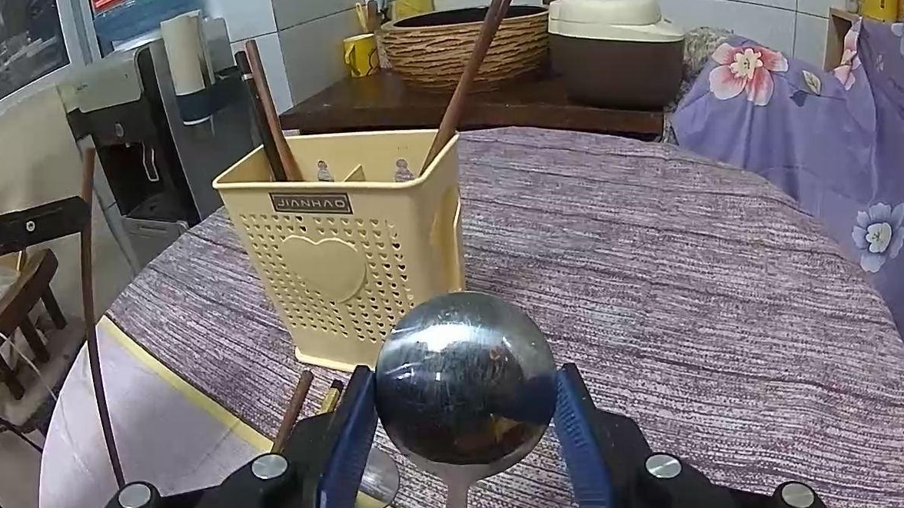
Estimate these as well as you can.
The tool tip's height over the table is 141 millimetres.
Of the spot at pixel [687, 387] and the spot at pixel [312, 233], the spot at pixel [312, 233] is higher.
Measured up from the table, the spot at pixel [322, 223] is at 127 millimetres.
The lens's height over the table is 245 millimetres.
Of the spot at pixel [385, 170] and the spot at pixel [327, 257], the spot at pixel [385, 170] is higher.
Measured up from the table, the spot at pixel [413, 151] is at 139 millimetres.
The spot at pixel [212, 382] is 0 millimetres above the table.
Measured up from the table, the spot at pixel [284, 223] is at 126 millimetres.
